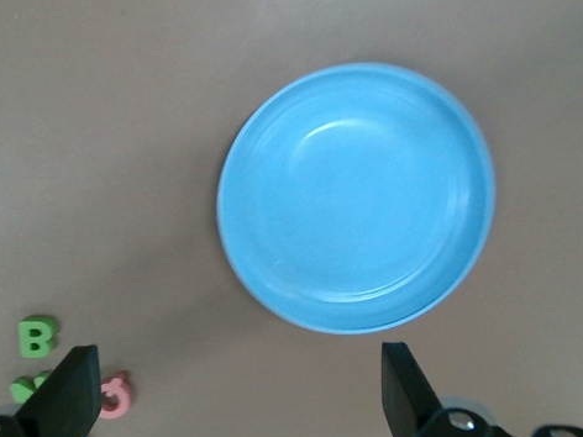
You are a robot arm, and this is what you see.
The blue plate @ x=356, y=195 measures 0.198 metres across.
